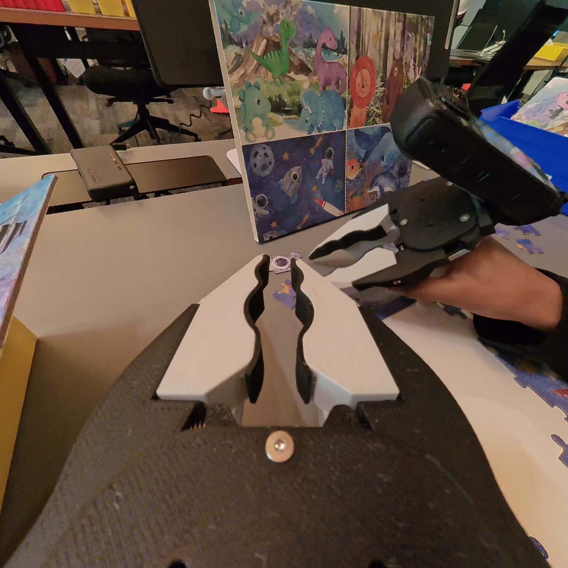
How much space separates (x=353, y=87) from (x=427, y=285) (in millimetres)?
259

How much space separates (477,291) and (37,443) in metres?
0.337

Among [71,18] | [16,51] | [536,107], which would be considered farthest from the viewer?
[16,51]

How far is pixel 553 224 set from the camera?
1.345ft

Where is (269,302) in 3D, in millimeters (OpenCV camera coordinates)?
(-15, 20, 253)

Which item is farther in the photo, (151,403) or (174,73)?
(174,73)

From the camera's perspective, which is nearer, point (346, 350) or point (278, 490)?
point (278, 490)

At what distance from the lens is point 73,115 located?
2190 mm

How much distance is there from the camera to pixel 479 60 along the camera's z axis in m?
1.885

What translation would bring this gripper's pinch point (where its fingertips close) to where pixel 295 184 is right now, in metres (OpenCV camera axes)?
(0.014, -0.110, 0.146)

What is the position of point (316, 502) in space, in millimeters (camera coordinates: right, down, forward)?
(6, 39, 43)

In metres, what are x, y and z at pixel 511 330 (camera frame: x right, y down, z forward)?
(0.217, 0.044, 0.227)

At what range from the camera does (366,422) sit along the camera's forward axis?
61 millimetres

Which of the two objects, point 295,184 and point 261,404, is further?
point 295,184

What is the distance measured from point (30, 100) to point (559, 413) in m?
3.917

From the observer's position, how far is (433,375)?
69mm

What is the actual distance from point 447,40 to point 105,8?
1407 mm

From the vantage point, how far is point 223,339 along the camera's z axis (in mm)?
80

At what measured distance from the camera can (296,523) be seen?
40 mm

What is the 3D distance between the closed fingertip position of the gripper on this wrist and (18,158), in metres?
0.512

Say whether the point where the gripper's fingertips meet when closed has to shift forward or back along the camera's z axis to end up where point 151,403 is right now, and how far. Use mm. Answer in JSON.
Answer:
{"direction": "back", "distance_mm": 91}

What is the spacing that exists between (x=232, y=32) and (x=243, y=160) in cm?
10.0

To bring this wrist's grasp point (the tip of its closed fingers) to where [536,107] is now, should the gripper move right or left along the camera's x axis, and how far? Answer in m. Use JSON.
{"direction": "right", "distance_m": 0.548}

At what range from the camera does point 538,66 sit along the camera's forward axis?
2218 mm

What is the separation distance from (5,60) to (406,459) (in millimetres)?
4871

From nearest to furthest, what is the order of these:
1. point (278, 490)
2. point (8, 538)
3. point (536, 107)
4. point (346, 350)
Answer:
1. point (278, 490)
2. point (346, 350)
3. point (8, 538)
4. point (536, 107)

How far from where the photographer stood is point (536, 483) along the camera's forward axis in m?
0.174
